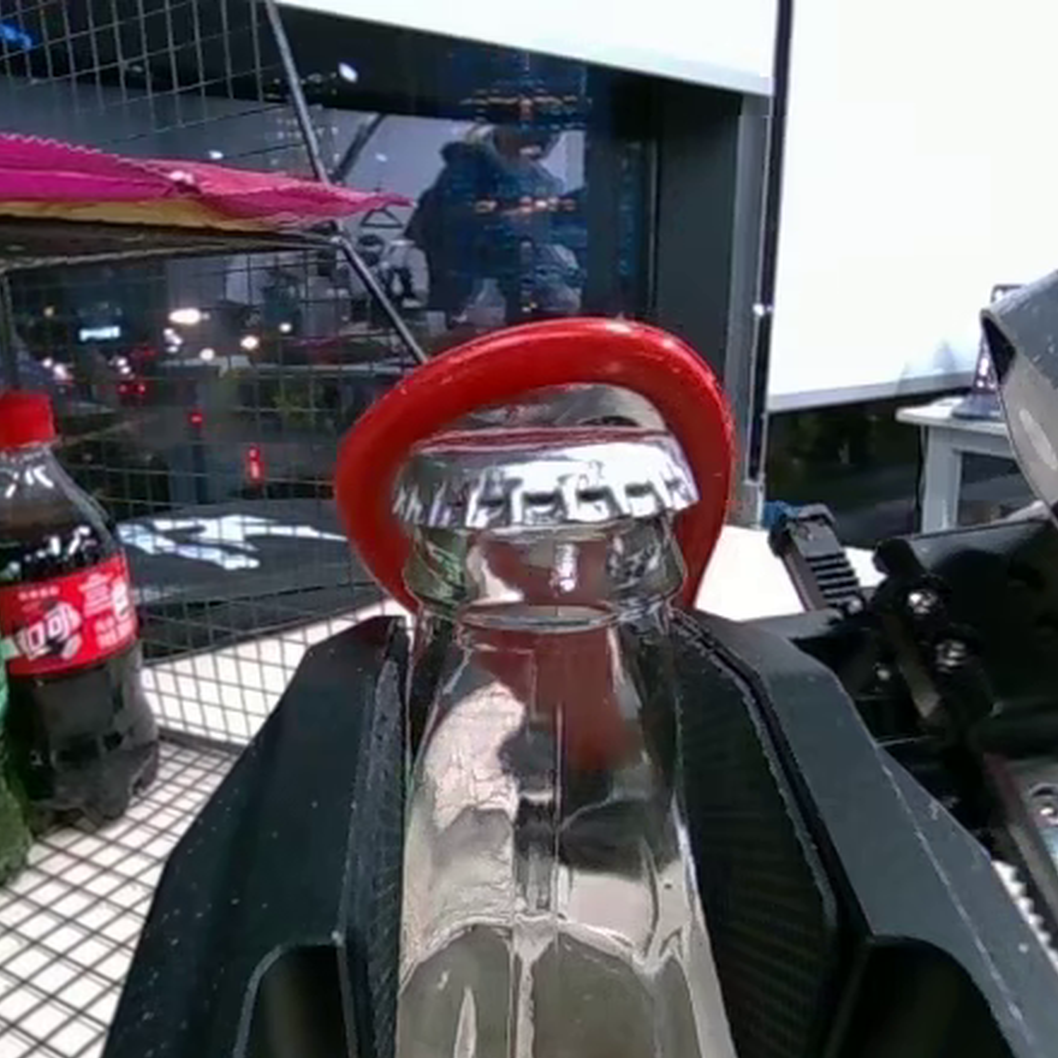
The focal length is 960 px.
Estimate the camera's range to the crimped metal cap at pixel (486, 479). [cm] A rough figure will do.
8 cm

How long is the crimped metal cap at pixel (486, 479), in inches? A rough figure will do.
1 in

